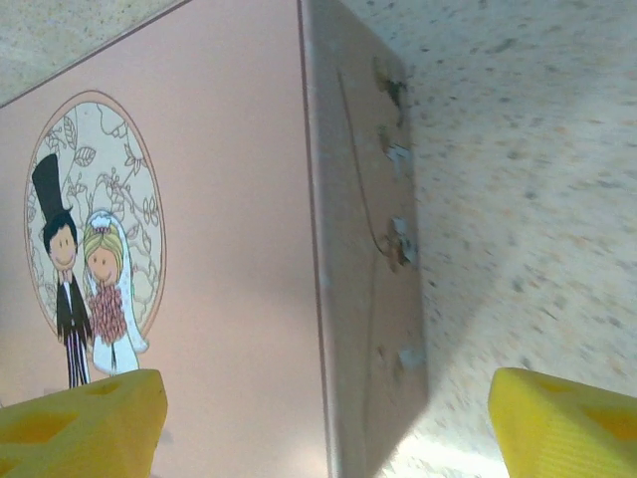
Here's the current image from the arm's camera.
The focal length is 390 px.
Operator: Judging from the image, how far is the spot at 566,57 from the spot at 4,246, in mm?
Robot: approx 290 mm
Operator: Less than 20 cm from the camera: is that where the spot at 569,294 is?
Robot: Yep.
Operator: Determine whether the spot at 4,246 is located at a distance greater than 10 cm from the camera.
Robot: Yep.
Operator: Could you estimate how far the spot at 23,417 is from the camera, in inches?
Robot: Maybe 2.8 in.
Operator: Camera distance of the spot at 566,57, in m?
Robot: Maybe 0.145 m.
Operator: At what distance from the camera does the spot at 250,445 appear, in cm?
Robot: Roughly 12.4 cm from the viewpoint.
